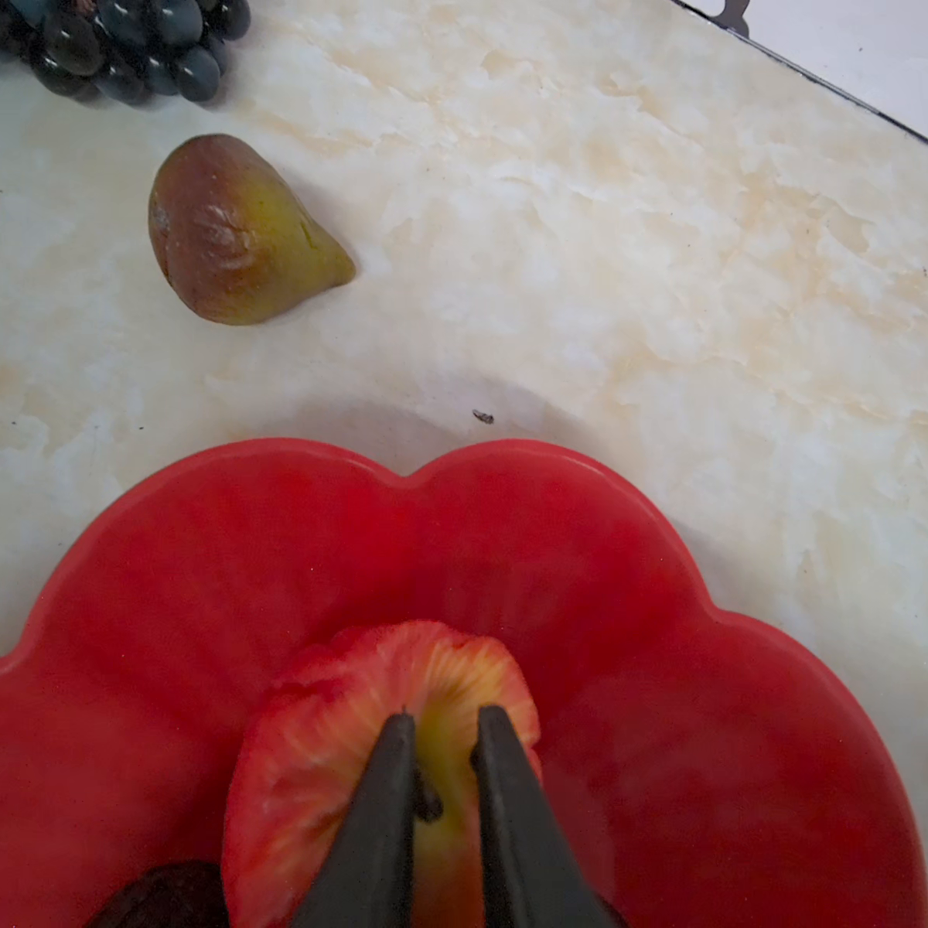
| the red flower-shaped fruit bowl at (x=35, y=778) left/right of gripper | left |
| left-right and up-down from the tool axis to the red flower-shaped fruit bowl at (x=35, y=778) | 0.090 m left / 0.023 m down |
